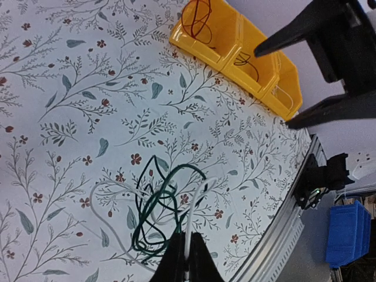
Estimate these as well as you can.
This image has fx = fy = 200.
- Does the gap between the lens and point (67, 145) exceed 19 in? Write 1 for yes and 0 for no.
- 0
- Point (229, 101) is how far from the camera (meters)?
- 0.412 m
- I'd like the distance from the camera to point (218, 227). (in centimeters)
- 31.6 cm
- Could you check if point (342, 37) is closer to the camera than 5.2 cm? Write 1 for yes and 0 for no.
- 0
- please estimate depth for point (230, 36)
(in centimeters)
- 38.2 cm
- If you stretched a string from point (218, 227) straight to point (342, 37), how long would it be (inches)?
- 12.5 in
